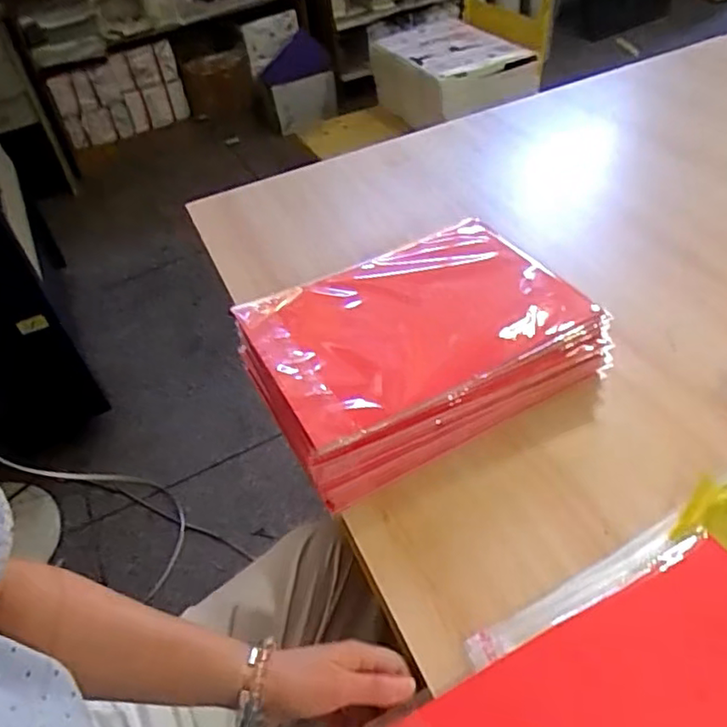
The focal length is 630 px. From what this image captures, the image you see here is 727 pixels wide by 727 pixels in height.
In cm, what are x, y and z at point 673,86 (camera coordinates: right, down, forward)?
(47.1, -42.2, 95.4)

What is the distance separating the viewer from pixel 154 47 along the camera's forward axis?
2500 mm

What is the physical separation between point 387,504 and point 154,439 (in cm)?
116.0

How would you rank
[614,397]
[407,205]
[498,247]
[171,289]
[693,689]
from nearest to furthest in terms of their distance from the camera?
1. [693,689]
2. [614,397]
3. [498,247]
4. [407,205]
5. [171,289]

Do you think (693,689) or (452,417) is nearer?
(693,689)

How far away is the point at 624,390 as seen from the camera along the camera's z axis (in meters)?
0.607

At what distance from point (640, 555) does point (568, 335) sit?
19.6 centimetres

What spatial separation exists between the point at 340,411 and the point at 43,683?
0.274m

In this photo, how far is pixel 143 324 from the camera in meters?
1.973

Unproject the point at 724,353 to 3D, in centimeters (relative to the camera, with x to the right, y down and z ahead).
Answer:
(35.3, -1.0, 61.2)

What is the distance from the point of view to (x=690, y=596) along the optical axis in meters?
0.446

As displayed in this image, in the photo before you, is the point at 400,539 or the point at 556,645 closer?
the point at 556,645

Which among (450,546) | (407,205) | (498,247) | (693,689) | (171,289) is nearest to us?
(693,689)

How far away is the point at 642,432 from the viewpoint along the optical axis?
0.571 m

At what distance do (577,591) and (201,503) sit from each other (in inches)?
45.31

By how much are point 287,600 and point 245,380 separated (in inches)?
43.53

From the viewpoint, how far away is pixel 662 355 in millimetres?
621

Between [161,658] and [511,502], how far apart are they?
292 millimetres

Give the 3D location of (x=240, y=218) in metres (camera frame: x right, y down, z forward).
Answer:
(-0.180, -0.213, 0.921)

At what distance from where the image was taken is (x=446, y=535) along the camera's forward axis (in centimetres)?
51.5

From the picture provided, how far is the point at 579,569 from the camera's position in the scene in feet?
1.575

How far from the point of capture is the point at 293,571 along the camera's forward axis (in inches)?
24.81
